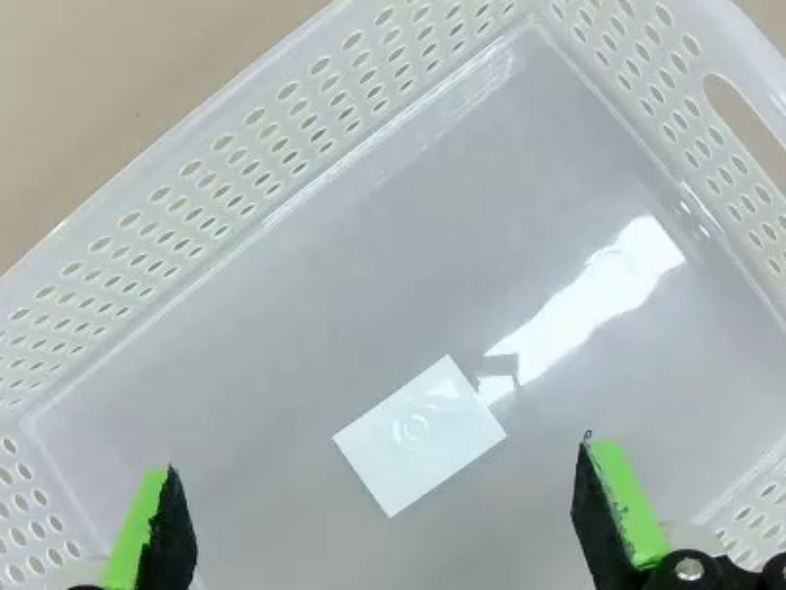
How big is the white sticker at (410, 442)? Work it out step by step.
Physical span ≈ 5.0 cm
Opposite edges: (359, 479), (477, 396)
Apparent span = √((477 - 359)² + (479 - 396)²) = 144 px
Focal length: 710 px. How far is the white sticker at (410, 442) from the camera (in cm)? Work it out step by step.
Depth = focal length · physical span / apparent span = 710 · 5.0 / 144 = 24.7 cm
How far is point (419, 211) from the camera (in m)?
0.248
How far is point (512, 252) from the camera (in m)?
0.242
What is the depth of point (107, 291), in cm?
23.2
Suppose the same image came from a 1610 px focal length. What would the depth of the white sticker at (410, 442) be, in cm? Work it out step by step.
Depth = focal length · physical span / apparent span = 1610 · 5.0 / 144 = 55.9 cm
